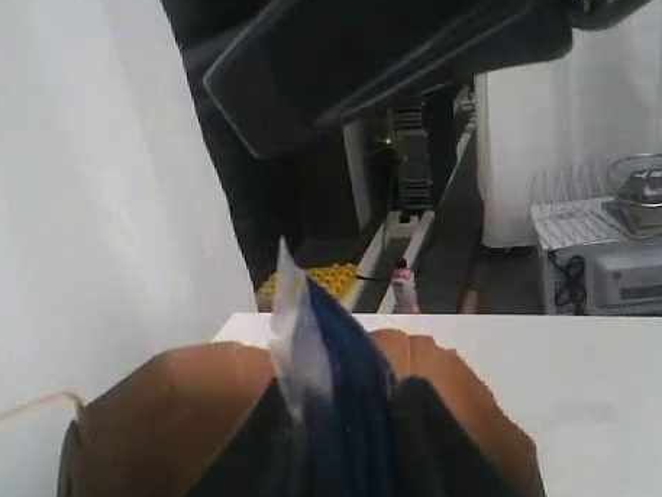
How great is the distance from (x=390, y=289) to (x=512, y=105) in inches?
23.75

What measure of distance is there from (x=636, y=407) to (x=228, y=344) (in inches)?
15.79

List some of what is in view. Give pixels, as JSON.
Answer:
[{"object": "packet", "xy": [332, 357]}]

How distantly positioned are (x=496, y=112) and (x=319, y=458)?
1966mm

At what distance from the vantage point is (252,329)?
0.78 m

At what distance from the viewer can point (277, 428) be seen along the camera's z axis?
0.10 metres

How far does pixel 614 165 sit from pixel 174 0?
1.20 meters

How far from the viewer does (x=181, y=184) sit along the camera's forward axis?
0.87 metres

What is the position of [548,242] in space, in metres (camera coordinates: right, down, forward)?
(0.537, -0.014, 1.761)

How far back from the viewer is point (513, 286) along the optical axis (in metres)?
1.93

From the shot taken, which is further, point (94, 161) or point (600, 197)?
point (600, 197)

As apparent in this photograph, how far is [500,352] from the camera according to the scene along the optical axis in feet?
2.15

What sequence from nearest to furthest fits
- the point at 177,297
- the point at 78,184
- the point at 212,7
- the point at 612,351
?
the point at 612,351 → the point at 78,184 → the point at 177,297 → the point at 212,7

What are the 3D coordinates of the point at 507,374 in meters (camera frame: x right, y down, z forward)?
(0.155, 0.110, 0.627)

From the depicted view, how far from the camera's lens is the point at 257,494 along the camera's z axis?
81 millimetres

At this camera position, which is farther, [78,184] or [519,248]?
[519,248]

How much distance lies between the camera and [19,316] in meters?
0.64

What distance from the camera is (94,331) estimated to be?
2.361ft
